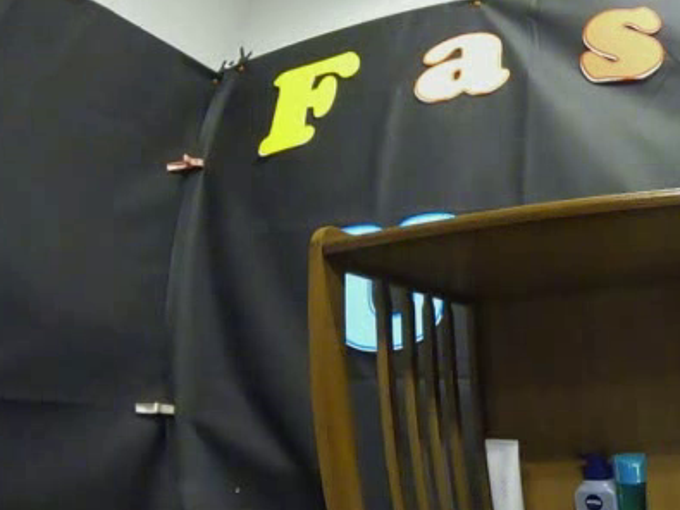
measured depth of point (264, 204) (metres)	1.51
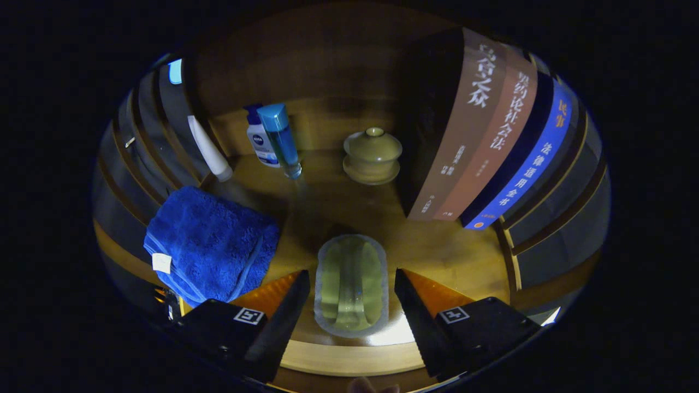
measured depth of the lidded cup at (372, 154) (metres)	0.22
